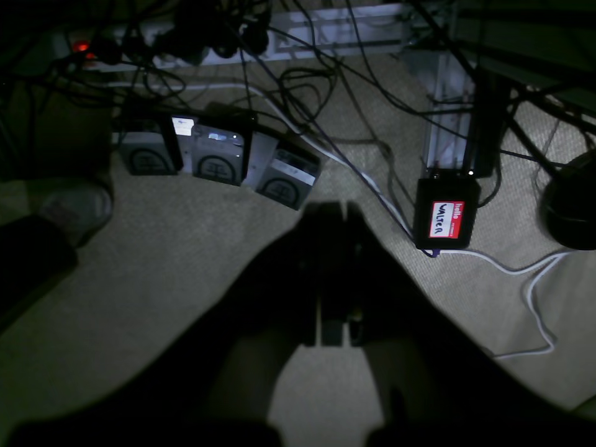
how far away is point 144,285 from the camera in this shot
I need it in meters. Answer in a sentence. In this image, the depth of point 144,285 is roughly 0.704 m.
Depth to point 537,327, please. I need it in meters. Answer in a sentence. Measured from the camera, point 537,327 is 0.666 m away.
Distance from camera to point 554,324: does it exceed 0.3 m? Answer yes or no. Yes.
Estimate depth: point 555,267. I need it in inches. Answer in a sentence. The range from the camera to point 555,267 is 23.2 in.
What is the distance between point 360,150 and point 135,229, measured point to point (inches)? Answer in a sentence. The segment joining point 360,150 and point 135,229 has a length of 16.7 in.
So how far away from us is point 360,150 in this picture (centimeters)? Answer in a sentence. Point 360,150 sits 52.9 cm from the camera.
